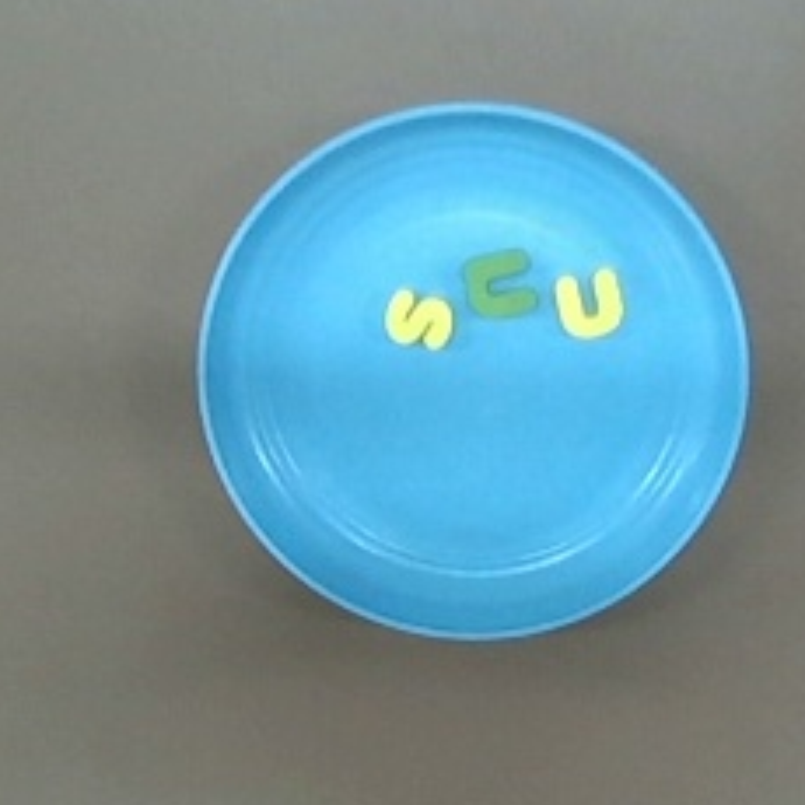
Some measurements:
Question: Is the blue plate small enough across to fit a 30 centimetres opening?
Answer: Yes.

